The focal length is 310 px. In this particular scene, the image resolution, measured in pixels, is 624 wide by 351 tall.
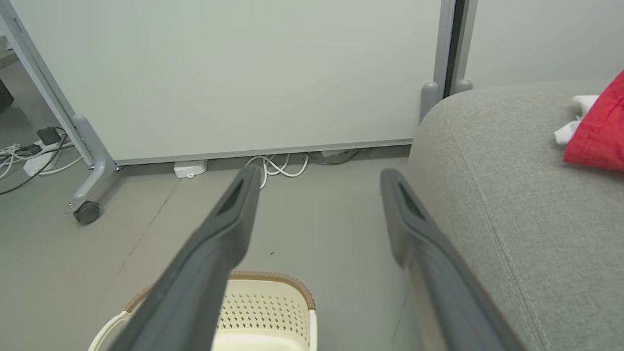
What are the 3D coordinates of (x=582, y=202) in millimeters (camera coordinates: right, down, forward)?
(231, 24, 246)

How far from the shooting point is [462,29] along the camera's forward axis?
63.4cm

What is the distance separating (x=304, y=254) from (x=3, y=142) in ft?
5.154

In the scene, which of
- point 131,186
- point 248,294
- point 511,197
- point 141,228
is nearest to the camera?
point 511,197

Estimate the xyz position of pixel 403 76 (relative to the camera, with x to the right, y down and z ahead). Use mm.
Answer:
(218, -237, 712)

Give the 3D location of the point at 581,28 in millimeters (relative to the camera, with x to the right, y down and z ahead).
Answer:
(584, -317, 603)

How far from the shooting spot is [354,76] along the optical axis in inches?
28.35

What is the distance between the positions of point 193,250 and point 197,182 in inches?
35.98

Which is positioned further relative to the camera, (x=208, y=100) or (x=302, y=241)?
(x=208, y=100)

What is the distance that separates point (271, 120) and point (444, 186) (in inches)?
21.81

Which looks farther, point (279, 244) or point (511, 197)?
point (279, 244)

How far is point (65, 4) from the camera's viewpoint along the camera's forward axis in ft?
2.144

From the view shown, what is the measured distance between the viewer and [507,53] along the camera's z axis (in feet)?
2.153

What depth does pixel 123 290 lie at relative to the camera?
676 mm

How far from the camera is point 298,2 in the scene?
62.2cm

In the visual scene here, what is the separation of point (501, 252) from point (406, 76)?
1.812 feet

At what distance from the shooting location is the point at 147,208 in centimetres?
87.2

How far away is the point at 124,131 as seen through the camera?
870mm

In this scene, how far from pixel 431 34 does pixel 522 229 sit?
0.536 m

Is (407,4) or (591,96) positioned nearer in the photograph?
(591,96)

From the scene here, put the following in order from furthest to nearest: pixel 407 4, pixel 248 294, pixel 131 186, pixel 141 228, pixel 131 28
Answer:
pixel 131 186
pixel 141 228
pixel 131 28
pixel 407 4
pixel 248 294

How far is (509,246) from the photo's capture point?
0.251 metres

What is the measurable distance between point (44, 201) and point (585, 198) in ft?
4.271
